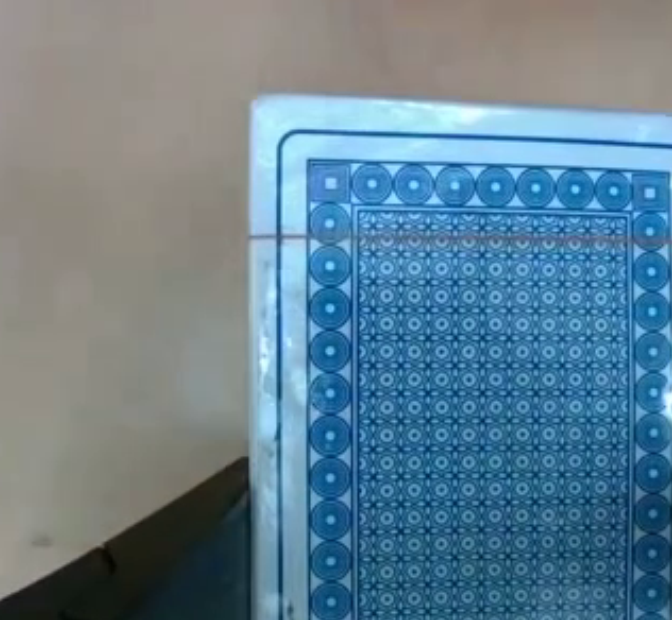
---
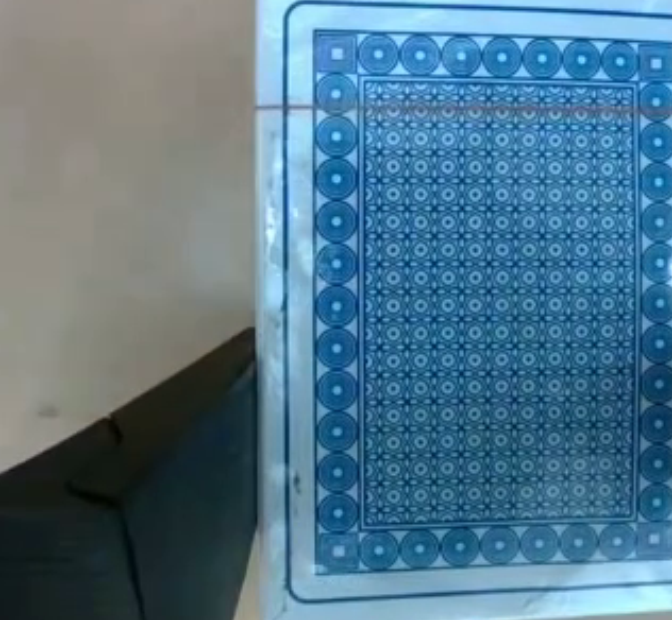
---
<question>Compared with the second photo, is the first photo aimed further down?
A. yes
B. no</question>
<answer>B</answer>
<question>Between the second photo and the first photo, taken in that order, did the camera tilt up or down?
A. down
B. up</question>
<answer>B</answer>
